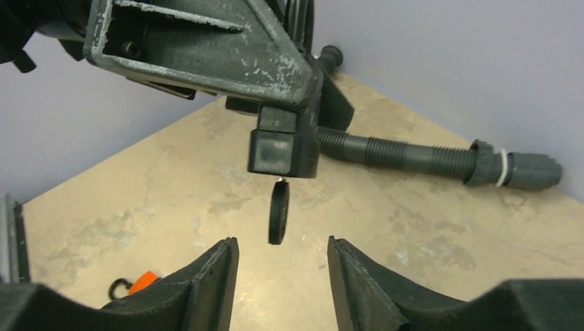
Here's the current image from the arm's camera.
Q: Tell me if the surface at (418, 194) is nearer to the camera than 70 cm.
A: Yes.
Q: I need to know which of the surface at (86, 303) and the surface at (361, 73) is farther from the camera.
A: The surface at (361, 73).
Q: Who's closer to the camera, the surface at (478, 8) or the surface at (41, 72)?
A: The surface at (478, 8).
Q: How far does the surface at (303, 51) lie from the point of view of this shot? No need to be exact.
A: 13 cm.
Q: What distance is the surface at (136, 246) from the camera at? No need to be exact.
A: 53 cm.
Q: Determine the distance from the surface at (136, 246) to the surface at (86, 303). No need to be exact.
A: 10 cm.
